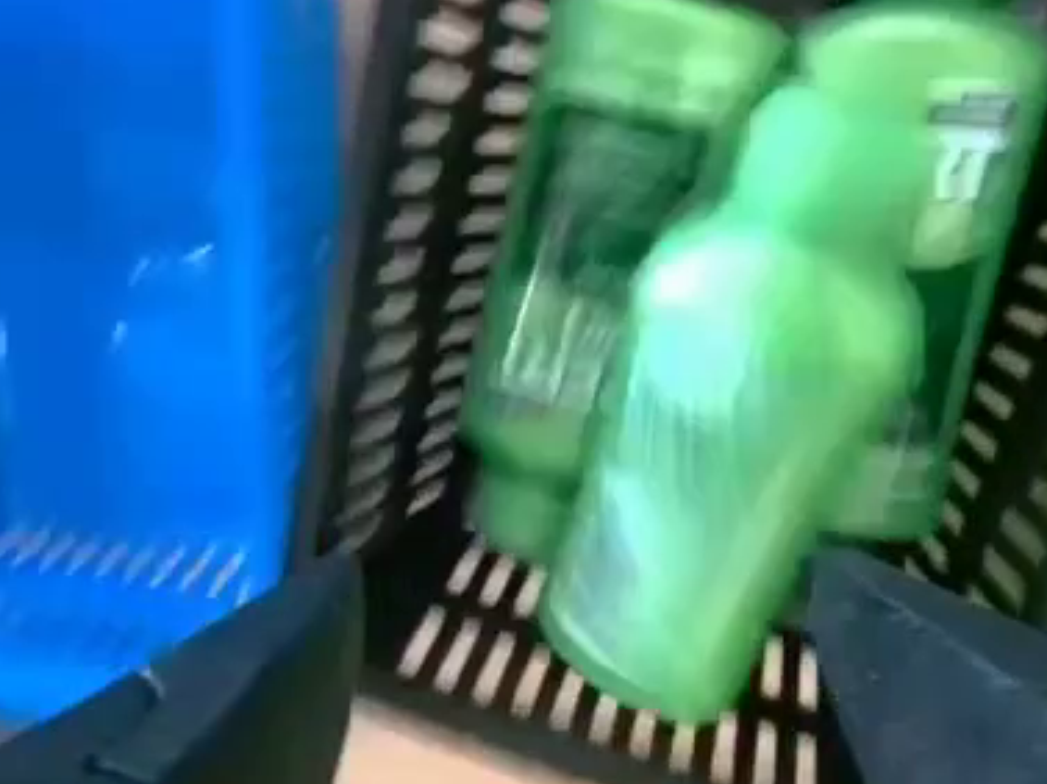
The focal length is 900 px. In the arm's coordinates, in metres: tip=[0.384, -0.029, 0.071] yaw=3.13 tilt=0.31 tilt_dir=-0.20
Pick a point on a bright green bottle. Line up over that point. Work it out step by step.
Bright green bottle: at (765, 371)
Spot straight below the gripper: (657, 526)
Gap right in the picture ≈ 0.014 m
Gap up in the picture ≈ 0.025 m
Picture right, in the arm's axes = (cos(yaw), sin(yaw)) = (cos(3.13), sin(3.13)) = (-1.000, 0.012)
Picture up, in the arm's axes = (-sin(yaw), cos(yaw)) = (-0.012, -1.000)
Move = gap right × picture right + gap up × picture up = 0.014 × (-1.000, 0.012) + 0.025 × (-0.012, -1.000) = (-0.014, -0.025) m
Goal = tip + move = (0.384, -0.029) + (-0.014, -0.025) = (0.370, -0.054) m
Distance to move = √((-0.014)² + (-0.025)²) = 0.029 m
Lined up to begin with (within 0.02 m)? 0.029 ≥ 0.02, so no
